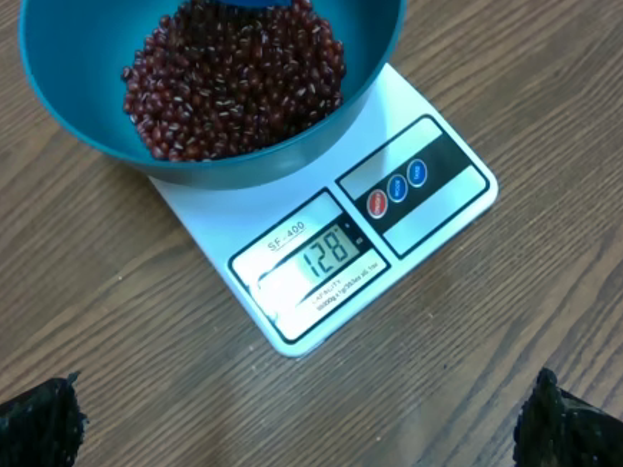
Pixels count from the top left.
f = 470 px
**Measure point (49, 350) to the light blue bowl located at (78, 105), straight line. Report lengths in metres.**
0.137 metres or so.

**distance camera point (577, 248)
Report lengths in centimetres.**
It's 25.9 centimetres away.

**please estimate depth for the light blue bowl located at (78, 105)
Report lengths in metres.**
Maybe 0.211 metres.

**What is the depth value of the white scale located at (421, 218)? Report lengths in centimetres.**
The white scale located at (421, 218) sits about 25.2 centimetres away.

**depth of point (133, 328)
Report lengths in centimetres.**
Estimated at 25.7 centimetres.

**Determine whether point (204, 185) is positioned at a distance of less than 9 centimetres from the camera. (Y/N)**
N

